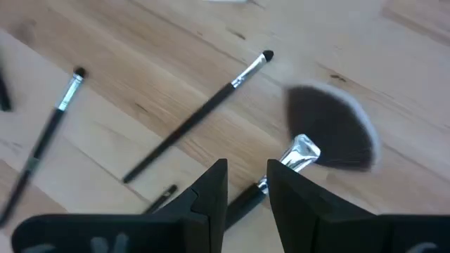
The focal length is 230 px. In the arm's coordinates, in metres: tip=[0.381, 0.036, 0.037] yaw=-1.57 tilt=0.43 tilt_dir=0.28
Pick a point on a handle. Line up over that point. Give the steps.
Handle: pixel (252, 197)
Where the gripper would land: (249, 157)
Error right in the image ~ 0.001 m
Error up in the image ~ -0.026 m
Image right, in the arm's axes = (cos(yaw), sin(yaw)) = (cos(-1.57), sin(-1.57)) = (0.001, -1.000)
Image up, in the arm's axes = (-sin(yaw), cos(yaw)) = (1.000, 0.001)
Move = error right * image right + error up * image up = 0.001 * (0.001, -1.000) + (-0.026) * (1.000, 0.001) = (-0.026, -0.001) m
Target = tip + move = (0.381, 0.036) + (-0.026, -0.001) = (0.355, 0.035) m
Length of the move = sqrt((-0.026)**2 + (-0.001)**2) = 0.026 m
Lined up before moving (within 0.02 m)? 0.026 >= 0.02, so no
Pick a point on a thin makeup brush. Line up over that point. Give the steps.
Thin makeup brush: pixel (75, 81)
Where the gripper would land: (249, 157)
Error right in the image ~ -0.138 m
Error up in the image ~ 0.058 m
Image right, in the arm's axes = (cos(yaw), sin(yaw)) = (cos(-1.57), sin(-1.57)) = (0.001, -1.000)
Image up, in the arm's axes = (-sin(yaw), cos(yaw)) = (1.000, 0.001)
Move = error right * image right + error up * image up = -0.138 * (0.001, -1.000) + 0.058 * (1.000, 0.001) = (0.058, 0.138) m
Target = tip + move = (0.381, 0.036) + (0.058, 0.138) = (0.439, 0.174) m
Length of the move = sqrt(0.058**2 + 0.138**2) = 0.150 m
Lined up before moving (within 0.02 m)? 0.150 >= 0.02, so no
